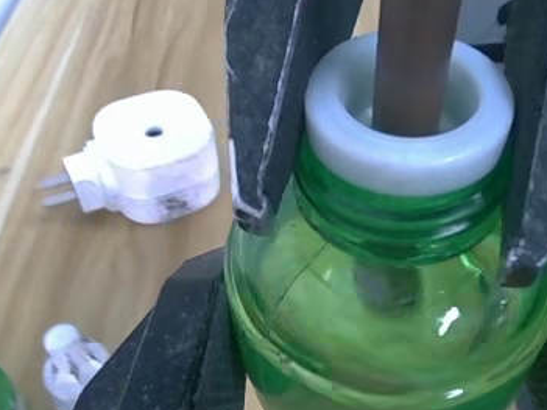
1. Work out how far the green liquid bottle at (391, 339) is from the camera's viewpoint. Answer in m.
Roughly 0.066 m.
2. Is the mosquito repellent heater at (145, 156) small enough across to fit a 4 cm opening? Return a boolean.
False
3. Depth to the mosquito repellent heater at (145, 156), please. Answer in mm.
Roughly 283 mm.
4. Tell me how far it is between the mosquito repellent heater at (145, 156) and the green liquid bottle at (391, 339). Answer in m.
Roughly 0.239 m.
